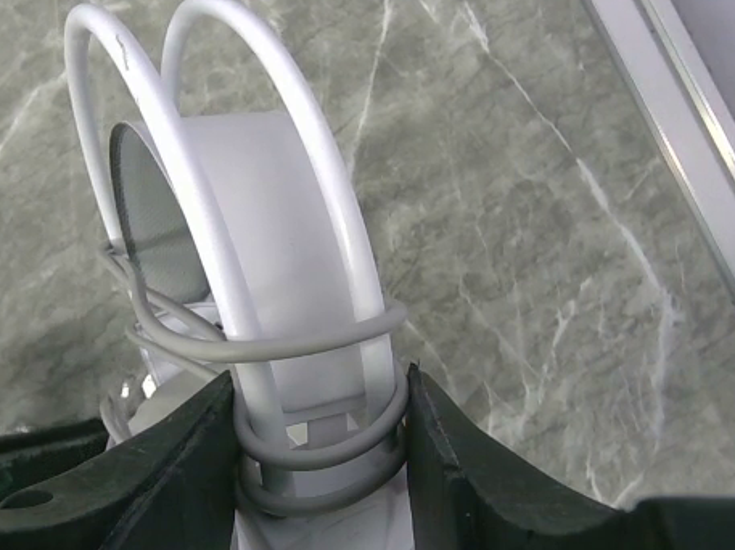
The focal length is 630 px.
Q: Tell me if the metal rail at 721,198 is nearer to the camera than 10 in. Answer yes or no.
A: no
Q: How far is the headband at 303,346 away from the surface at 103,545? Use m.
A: 0.059 m
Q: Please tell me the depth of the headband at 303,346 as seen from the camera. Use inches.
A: 4.7 in
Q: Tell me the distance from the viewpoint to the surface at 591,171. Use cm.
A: 35.4 cm
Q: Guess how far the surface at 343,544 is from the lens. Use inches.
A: 5.5 in
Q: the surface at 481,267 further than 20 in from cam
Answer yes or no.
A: no
